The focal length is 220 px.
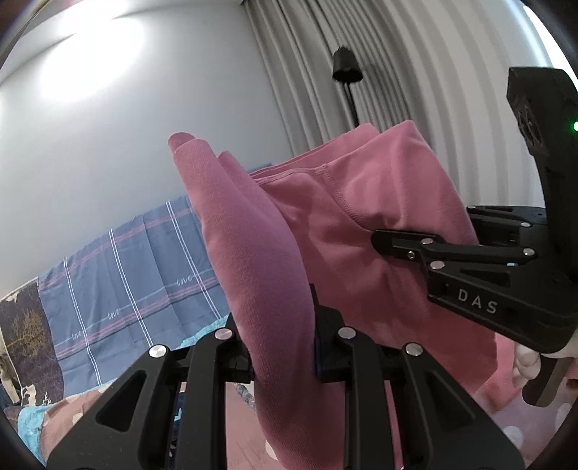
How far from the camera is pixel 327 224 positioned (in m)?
0.161

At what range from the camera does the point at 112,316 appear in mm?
643

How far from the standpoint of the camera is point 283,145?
1.365 meters

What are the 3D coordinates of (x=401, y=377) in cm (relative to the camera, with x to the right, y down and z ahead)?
(4.2, 5.1, 6.0)

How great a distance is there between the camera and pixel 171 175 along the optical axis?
0.998m

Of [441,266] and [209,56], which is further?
[209,56]

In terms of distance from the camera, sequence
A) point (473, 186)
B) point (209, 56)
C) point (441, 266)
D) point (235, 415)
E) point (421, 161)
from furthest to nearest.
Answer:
point (209, 56) > point (473, 186) > point (235, 415) > point (421, 161) > point (441, 266)

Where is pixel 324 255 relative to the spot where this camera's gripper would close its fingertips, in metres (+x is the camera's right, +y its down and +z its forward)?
(0.027, -0.020, 0.023)

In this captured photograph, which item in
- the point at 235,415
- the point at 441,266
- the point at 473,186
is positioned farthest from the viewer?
the point at 473,186

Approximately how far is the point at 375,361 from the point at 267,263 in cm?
5.3

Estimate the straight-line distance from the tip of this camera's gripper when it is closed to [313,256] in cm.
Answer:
3.5

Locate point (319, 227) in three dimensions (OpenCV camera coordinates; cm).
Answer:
(2.4, -0.6, 16.1)

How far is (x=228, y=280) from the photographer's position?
7.9 centimetres

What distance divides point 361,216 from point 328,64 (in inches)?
45.75

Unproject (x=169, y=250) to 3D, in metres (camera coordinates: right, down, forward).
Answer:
(-0.484, 0.063, 0.834)

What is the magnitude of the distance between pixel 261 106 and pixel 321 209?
1.363 meters

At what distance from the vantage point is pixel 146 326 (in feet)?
2.223

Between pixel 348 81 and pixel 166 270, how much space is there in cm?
106.4

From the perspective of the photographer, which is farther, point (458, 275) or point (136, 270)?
point (136, 270)

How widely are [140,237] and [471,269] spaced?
3.328 ft

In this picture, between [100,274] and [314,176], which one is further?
[100,274]

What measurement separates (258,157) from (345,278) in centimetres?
124.4

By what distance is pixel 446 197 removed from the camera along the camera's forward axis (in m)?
0.114

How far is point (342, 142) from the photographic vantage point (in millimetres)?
175

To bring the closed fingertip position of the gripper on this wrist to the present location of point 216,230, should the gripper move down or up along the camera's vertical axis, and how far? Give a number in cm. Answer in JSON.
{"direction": "up", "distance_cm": 3.6}

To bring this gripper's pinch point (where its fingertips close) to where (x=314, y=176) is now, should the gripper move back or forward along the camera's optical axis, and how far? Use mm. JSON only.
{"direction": "forward", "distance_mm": 39}

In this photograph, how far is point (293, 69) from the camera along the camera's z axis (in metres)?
1.059
